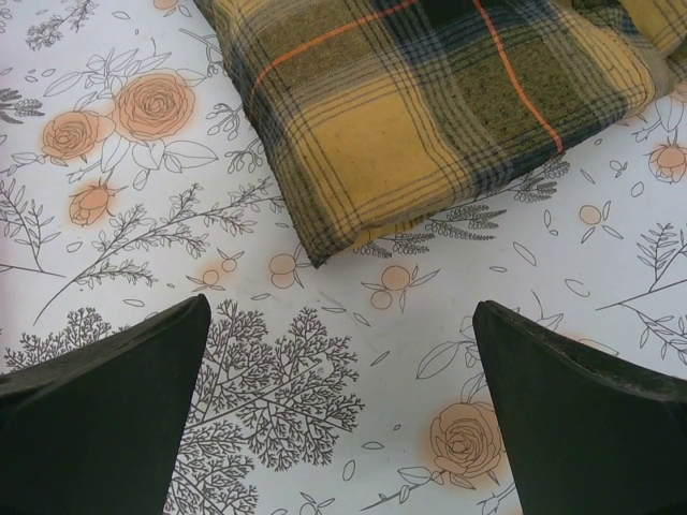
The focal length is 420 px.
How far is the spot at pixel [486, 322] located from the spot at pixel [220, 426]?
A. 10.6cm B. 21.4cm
A
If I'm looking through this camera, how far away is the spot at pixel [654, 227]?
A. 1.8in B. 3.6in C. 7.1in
C
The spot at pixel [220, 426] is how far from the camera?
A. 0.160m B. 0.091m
A
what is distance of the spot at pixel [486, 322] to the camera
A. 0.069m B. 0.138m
B
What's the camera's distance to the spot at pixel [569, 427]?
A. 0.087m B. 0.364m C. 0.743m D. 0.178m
A
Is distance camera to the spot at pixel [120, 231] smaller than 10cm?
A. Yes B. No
B
